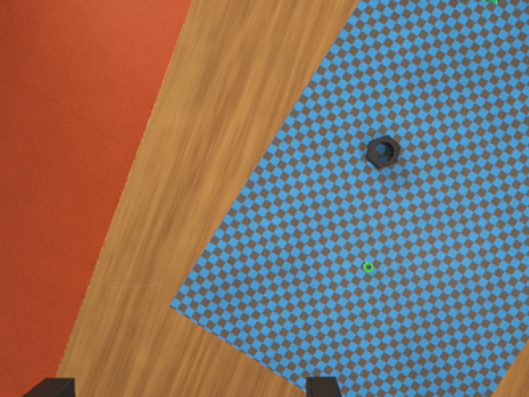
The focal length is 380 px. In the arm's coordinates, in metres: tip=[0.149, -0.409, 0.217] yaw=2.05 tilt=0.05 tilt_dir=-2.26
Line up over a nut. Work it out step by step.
Nut: pixel (390, 145)
Where the gripper would land: (263, 253)
Gap right in the image ≈ 0.138 m
Gap up in the image ≈ 0.120 m
Image right, in the arm's axes = (cos(yaw), sin(yaw)) = (cos(2.05), sin(2.05)) = (-0.461, 0.887)
Image up, in the arm's axes = (-sin(yaw), cos(yaw)) = (-0.887, -0.461)
Move = gap right * image right + gap up * image up = 0.138 * (-0.461, 0.887) + 0.120 * (-0.887, -0.461) = (-0.170, 0.067) m
New position = tip + move = (0.149, -0.409) + (-0.170, 0.067) = (-0.021, -0.342) m
Length of the move = sqrt((-0.170)^2 + 0.067^2) = 0.183 m
Lined up to begin with (within 0.02 m)? 0.183 >= 0.02, so no
